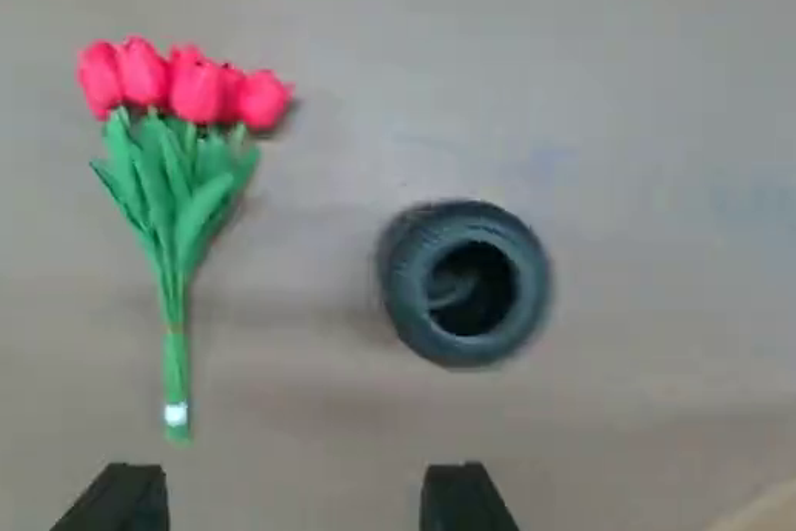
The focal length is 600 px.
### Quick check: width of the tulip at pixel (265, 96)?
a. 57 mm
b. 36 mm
b

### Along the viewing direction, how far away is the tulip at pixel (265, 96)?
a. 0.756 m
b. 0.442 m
b

